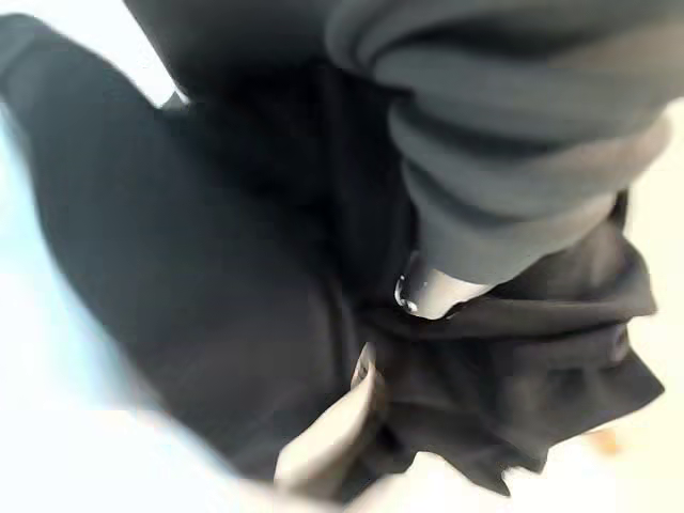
(1) Check whether the spot at (117, 397) lies at a greater depth than the spot at (583, 95).
Solution: yes
(2) The spot at (50, 191) is less than 4 in from camera, true?
Solution: no
(3) Need the camera-distance difference: the spot at (195, 395) minus the spot at (441, 137). In inches, please. Number only.
Solution: 3.1
(4) I'm trying to tell which is farther from the camera, the spot at (392, 403) or the spot at (424, 223).
Solution: spot at (392, 403)
(5) how far away is the spot at (424, 223) from the spot at (117, 397)
In inches, please. Number only.
Solution: 6.5
